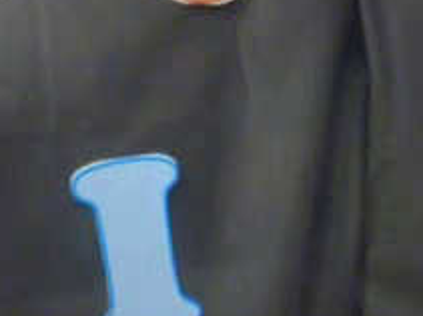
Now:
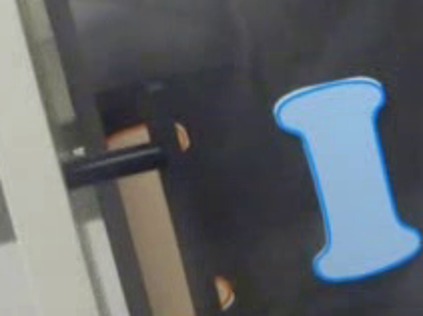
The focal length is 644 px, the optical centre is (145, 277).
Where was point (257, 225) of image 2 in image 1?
[43, 289]
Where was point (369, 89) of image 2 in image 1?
[164, 165]
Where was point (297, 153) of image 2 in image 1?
[88, 222]
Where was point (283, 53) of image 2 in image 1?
[87, 124]
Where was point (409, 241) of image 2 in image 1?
[190, 312]
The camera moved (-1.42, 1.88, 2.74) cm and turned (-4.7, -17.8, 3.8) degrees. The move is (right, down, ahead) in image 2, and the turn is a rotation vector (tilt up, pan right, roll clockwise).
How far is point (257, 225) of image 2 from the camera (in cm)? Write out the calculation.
In image 1: (43, 289)
Lens distortion: too large to triangulate
Depth ≈ 69.1 cm
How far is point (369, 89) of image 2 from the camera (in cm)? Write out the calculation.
In image 1: (164, 165)
Lens distortion: too large to triangulate
Depth ≈ 65.6 cm
